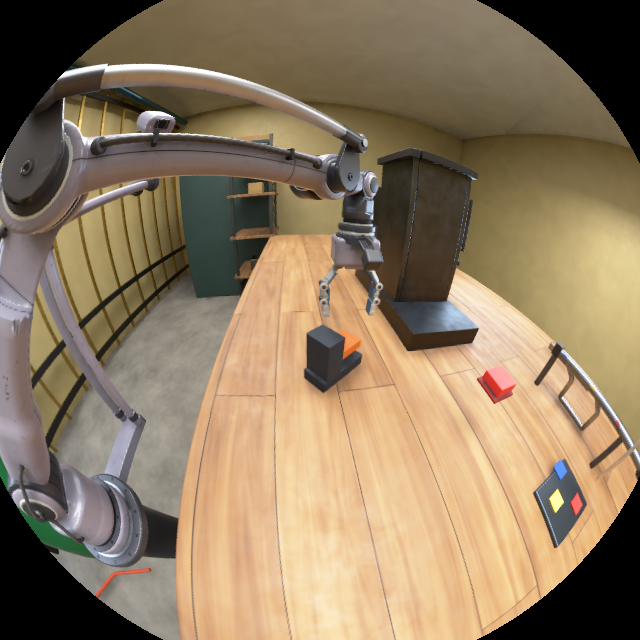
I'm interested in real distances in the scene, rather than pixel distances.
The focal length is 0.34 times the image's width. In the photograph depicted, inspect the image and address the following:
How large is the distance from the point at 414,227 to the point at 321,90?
10.712ft

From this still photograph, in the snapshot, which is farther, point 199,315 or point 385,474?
point 199,315

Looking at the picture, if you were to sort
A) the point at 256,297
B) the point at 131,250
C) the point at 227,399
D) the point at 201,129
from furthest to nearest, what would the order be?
the point at 201,129
the point at 131,250
the point at 256,297
the point at 227,399

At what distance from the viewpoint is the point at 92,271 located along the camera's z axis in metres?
1.171

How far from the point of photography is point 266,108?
215.1 cm

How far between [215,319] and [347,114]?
372.3cm

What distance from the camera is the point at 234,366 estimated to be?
0.475 meters

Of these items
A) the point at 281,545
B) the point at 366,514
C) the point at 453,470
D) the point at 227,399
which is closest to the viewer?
the point at 281,545

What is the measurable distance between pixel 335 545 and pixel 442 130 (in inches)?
199.89

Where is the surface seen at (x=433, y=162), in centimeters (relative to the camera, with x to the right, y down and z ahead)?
(30.5, -42.4, 41.1)

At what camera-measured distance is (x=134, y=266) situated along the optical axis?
6.108ft

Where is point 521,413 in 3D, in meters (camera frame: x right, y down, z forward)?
(0.497, 0.231, 0.326)

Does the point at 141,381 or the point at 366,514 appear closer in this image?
the point at 366,514

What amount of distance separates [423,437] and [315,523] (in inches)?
9.55

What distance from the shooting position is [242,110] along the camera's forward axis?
210.0 centimetres

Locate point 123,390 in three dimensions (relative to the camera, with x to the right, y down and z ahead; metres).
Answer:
(-1.681, 0.603, 1.218)

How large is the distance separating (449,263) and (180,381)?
1875mm

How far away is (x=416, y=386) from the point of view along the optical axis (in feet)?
1.431

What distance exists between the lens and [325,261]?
1.177m

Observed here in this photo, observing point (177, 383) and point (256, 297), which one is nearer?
point (256, 297)

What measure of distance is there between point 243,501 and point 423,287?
71.3cm

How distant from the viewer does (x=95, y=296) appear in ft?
4.362

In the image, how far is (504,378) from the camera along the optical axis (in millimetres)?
250
